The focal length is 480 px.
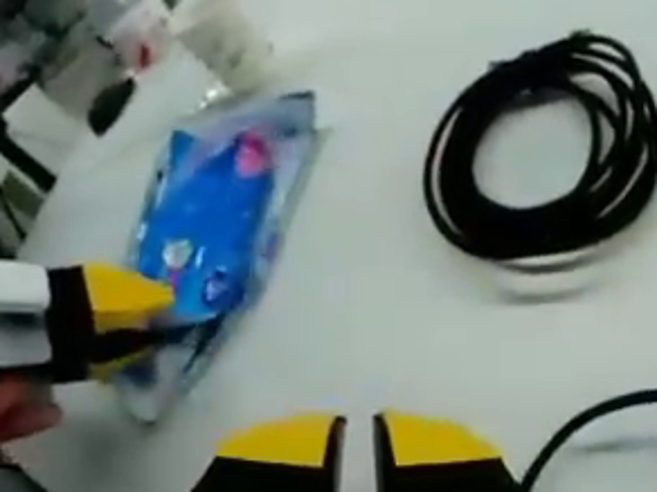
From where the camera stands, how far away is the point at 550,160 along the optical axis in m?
0.193

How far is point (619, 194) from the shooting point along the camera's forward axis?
159mm

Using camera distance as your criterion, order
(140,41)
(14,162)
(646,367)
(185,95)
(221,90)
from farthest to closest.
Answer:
(14,162)
(185,95)
(221,90)
(140,41)
(646,367)

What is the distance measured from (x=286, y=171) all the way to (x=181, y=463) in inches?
6.87

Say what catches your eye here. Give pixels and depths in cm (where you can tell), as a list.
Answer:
- coiled black cable (538, 147)
- tissue packs (208, 228): 27.2 cm

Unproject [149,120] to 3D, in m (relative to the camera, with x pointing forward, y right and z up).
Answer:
(0.493, -0.202, 0.136)

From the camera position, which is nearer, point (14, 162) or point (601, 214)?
point (601, 214)

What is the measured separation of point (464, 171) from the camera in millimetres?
204

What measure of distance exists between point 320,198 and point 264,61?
6.48 inches

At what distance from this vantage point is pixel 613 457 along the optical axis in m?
0.123

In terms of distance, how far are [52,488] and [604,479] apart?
323 millimetres

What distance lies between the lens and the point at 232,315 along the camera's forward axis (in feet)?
0.822

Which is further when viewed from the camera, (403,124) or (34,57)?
(34,57)

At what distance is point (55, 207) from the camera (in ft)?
1.764

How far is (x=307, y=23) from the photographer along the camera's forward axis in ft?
1.329

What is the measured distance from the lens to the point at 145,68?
1.247 ft

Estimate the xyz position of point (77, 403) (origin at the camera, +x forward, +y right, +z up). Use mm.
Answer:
(291, -175, -116)

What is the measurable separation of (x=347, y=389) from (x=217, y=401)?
0.074 metres
